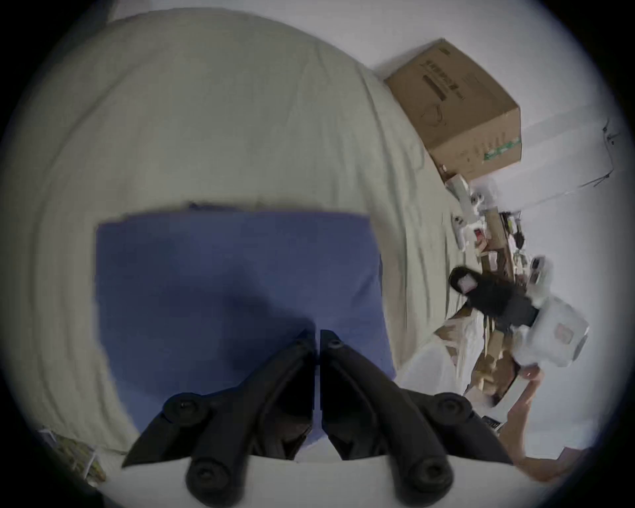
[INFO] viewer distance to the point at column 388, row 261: 23.6 cm.
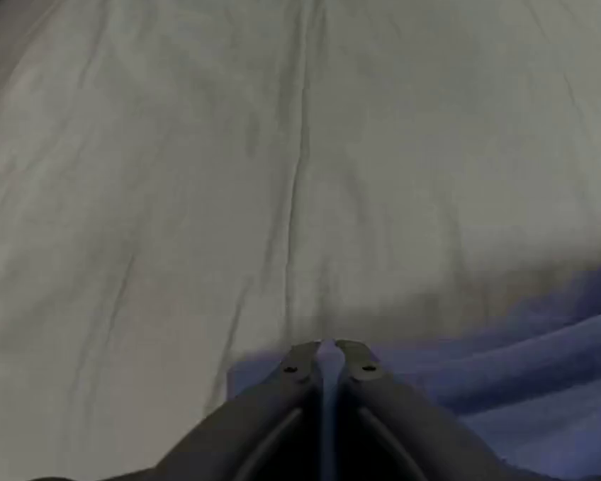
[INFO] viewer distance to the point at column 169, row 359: 22.8 cm.
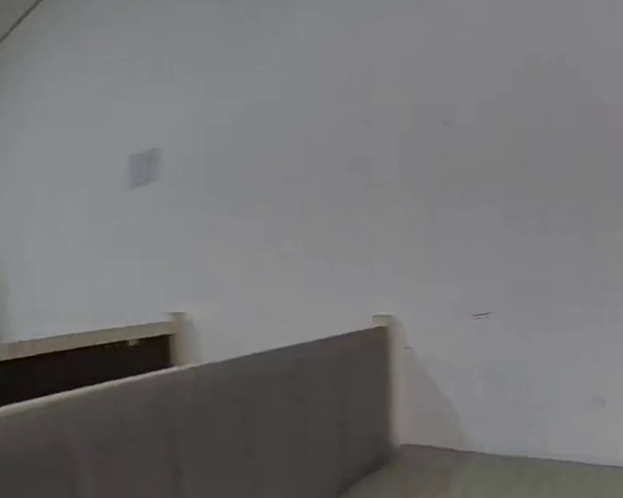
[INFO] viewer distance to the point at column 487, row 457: 108.1 cm.
